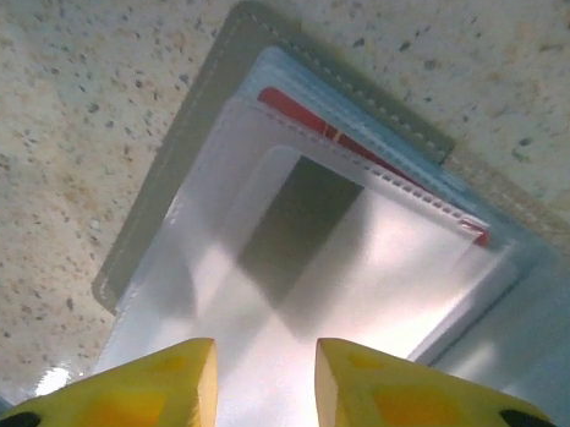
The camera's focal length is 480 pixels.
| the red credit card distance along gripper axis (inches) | 1.5 |
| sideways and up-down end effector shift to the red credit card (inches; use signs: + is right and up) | [+0.1, +1.6] |
